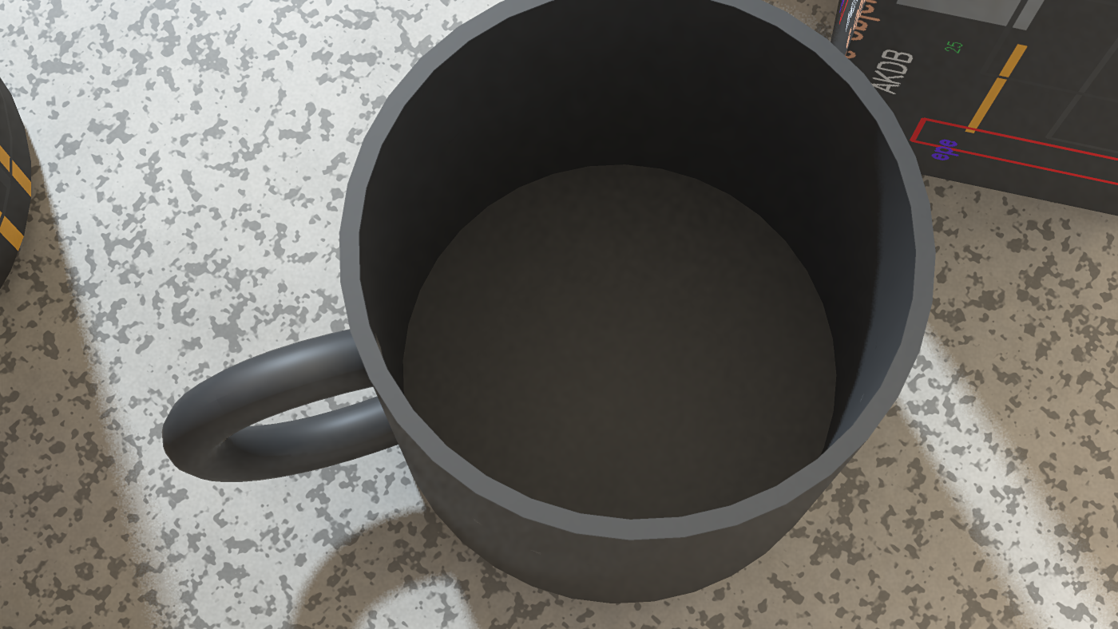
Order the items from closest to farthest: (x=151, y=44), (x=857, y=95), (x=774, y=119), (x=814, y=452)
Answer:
(x=857, y=95) < (x=774, y=119) < (x=814, y=452) < (x=151, y=44)

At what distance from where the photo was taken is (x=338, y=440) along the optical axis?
0.317m

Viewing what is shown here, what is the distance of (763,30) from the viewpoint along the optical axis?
0.916 ft

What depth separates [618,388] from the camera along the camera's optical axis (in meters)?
0.341

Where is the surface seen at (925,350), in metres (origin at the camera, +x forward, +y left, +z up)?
(0.347, -0.073, -0.007)

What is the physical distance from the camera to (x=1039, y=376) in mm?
345

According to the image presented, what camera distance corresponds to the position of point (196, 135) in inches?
14.14

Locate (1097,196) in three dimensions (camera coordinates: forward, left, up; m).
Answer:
(0.347, -0.107, 0.023)

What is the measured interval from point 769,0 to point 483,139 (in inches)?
3.34

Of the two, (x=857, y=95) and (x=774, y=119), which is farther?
(x=774, y=119)

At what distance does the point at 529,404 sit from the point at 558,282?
25mm

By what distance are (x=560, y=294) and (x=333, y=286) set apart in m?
0.046

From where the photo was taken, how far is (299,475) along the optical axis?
1.115 ft

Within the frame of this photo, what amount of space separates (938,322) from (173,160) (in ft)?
0.522

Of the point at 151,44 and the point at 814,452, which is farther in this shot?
the point at 151,44

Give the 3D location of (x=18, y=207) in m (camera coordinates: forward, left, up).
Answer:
(0.342, 0.106, 0.021)

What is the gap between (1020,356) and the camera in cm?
34.7

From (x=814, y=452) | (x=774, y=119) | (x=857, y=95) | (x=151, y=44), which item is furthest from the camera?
(x=151, y=44)

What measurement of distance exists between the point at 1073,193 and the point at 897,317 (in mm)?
91

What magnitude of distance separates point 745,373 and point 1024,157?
2.69 inches

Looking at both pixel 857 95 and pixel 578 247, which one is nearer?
pixel 857 95

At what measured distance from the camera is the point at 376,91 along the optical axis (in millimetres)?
362

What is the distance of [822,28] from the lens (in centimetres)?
36.6
